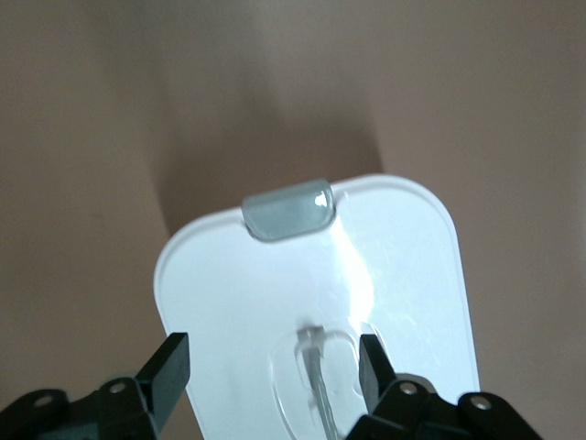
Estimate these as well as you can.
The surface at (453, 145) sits 40.2 centimetres from the camera.
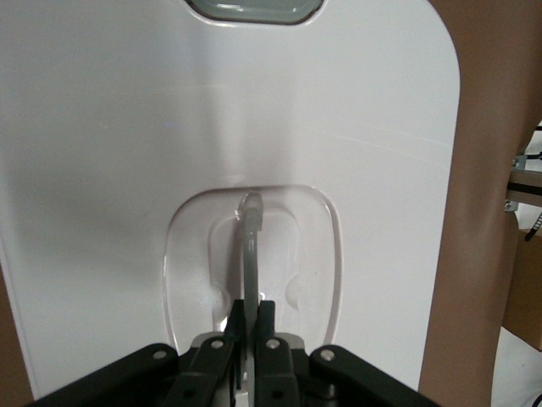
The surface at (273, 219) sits 21.1 centimetres from the camera.
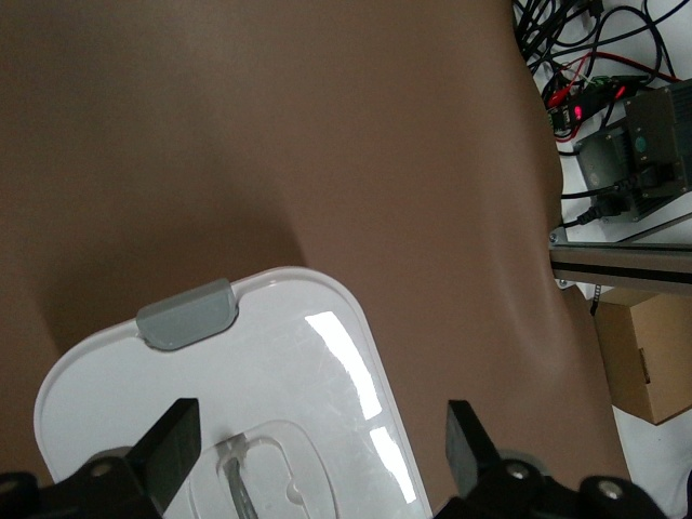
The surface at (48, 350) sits 40.2 centimetres from the camera.
